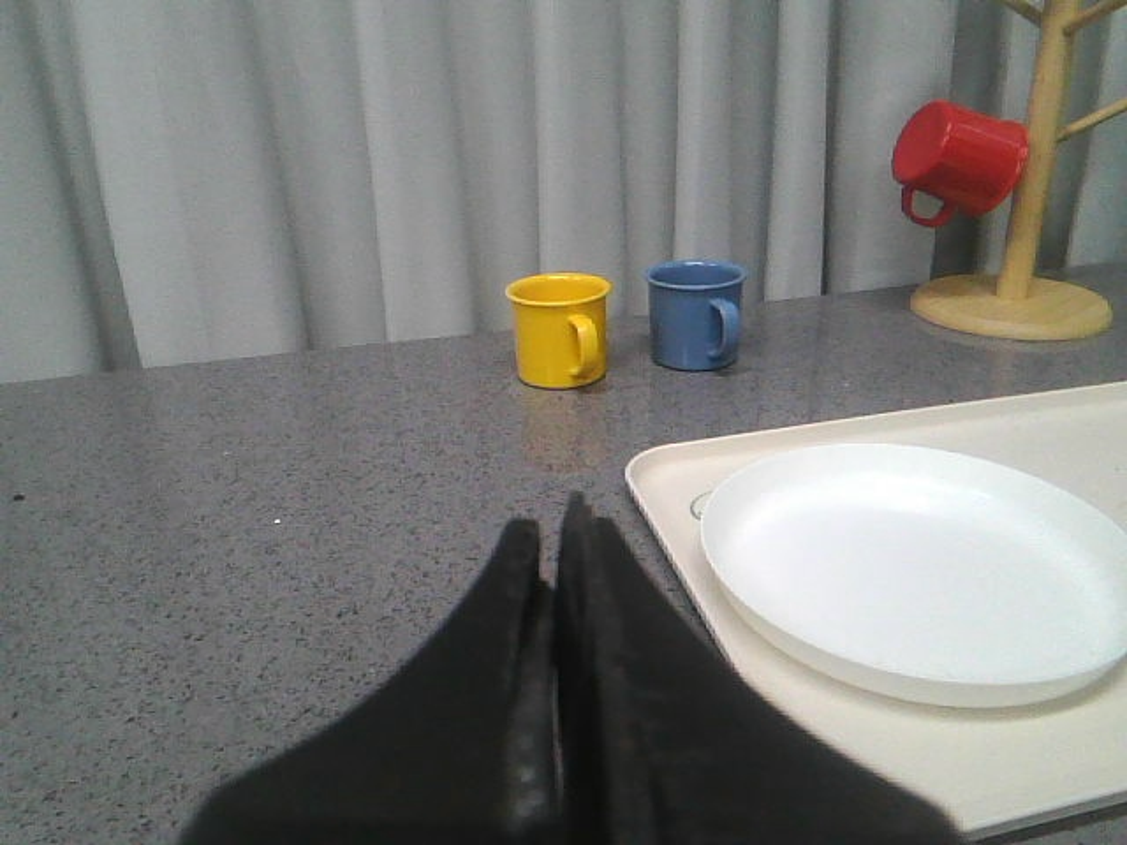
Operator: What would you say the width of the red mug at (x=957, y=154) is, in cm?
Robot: Roughly 9.7 cm.
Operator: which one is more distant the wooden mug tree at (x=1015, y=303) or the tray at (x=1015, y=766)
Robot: Looks like the wooden mug tree.
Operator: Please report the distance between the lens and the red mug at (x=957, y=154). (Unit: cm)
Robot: Roughly 65.7 cm.
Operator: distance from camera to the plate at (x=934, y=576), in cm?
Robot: Around 39.5 cm.
